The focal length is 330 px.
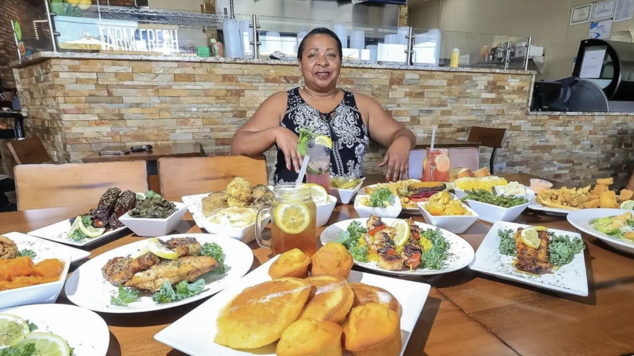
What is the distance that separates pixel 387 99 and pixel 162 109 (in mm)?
2245

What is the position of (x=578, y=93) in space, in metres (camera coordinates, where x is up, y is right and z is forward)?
(1.16, 3.58, 4.46)

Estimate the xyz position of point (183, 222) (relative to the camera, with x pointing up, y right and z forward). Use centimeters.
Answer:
(-18, -52, 130)

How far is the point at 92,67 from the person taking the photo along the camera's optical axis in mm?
2795

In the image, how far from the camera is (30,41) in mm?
3111

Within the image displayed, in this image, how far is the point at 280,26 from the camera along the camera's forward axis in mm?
3482

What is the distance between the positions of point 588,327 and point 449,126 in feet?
11.4

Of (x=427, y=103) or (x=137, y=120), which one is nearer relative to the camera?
(x=137, y=120)

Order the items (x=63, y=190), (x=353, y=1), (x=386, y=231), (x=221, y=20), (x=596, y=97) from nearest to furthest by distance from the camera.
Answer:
(x=386, y=231)
(x=63, y=190)
(x=221, y=20)
(x=596, y=97)
(x=353, y=1)

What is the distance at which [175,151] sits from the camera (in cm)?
270

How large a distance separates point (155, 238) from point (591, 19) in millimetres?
7081

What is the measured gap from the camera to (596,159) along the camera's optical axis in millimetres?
4525

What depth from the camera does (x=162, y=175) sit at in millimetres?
1772

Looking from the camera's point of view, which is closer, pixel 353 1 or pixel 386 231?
pixel 386 231

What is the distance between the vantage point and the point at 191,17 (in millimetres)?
3309

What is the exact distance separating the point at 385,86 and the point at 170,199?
2.60m

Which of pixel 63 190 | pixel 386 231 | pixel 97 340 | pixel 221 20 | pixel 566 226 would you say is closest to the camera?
pixel 97 340

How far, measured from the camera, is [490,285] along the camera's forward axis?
0.85m

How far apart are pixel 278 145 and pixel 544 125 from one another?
12.7ft

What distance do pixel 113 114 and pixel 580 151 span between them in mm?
5539

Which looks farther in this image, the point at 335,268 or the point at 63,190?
the point at 63,190

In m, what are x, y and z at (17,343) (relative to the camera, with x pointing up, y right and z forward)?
(-0.28, -0.51, 0.56)

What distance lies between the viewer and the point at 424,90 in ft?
12.0
